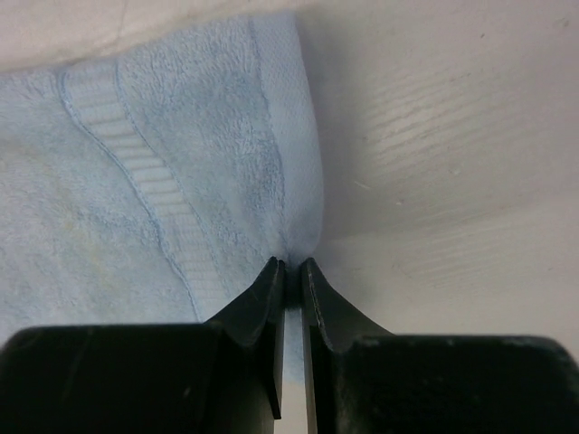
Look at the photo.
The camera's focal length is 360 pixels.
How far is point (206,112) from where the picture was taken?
13.0cm.
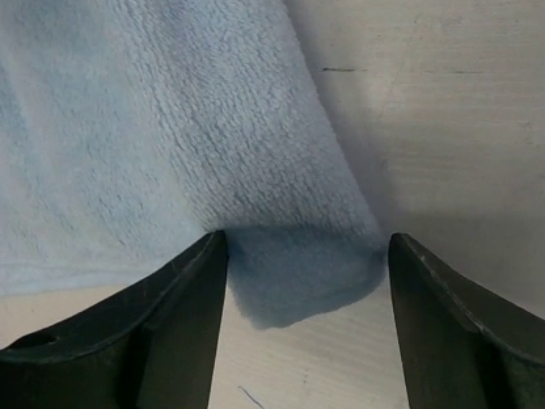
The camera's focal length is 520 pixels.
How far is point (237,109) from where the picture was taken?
14.1cm.
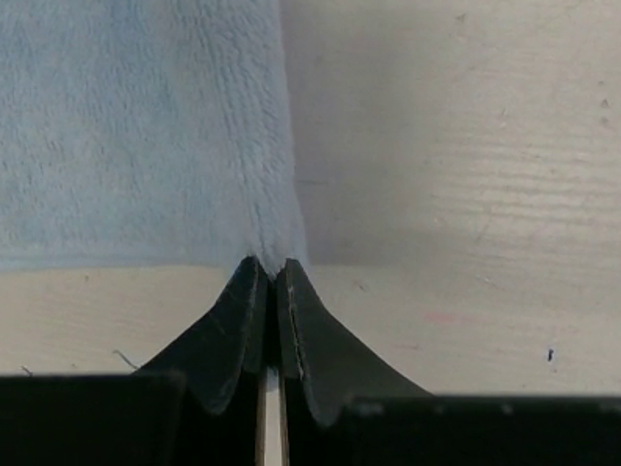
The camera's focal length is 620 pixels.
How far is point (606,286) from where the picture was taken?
18.5cm.
